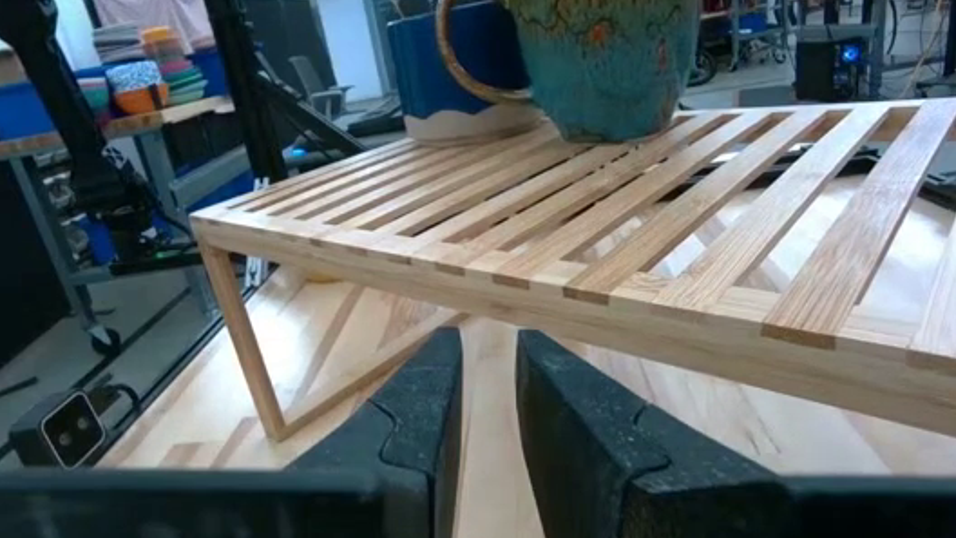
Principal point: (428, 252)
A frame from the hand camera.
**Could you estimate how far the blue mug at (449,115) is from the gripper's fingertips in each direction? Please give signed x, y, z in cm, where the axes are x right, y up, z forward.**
(0.3, 11.5, 30.4)

